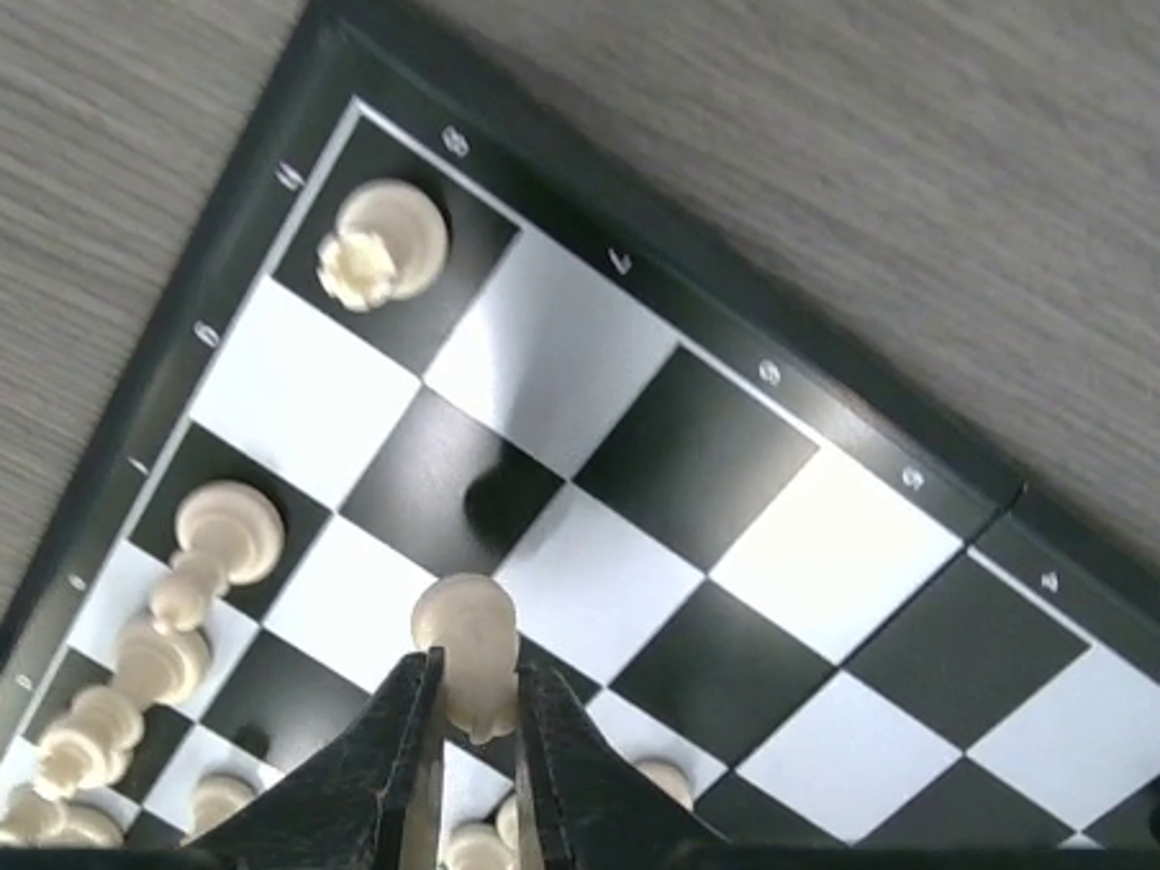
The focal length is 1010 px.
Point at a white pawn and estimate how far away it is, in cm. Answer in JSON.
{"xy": [381, 255], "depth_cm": 14.0}
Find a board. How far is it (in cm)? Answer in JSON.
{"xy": [804, 599], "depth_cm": 18.6}
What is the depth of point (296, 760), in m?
0.220
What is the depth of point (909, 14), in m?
0.155
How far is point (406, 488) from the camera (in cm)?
18.6
